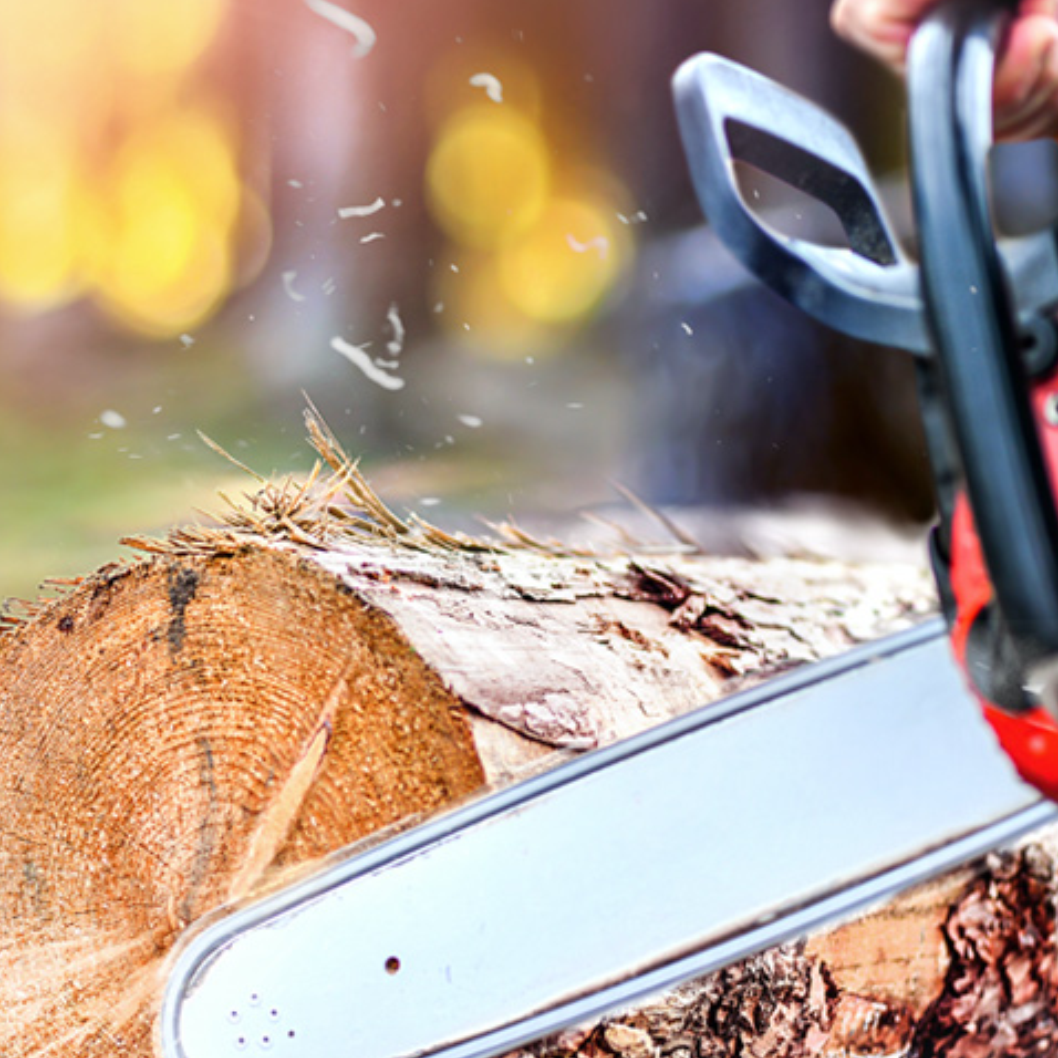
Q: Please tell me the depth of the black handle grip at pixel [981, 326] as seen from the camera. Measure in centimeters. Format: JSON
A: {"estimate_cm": 46.2}
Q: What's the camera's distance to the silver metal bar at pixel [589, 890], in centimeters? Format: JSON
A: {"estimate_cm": 63.3}
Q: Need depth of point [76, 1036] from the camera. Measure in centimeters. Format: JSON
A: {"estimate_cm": 68.3}
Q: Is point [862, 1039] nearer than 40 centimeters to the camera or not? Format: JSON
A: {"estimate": false}
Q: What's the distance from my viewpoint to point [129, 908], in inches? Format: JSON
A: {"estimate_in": 26.8}
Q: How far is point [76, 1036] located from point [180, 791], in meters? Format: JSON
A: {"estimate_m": 0.124}
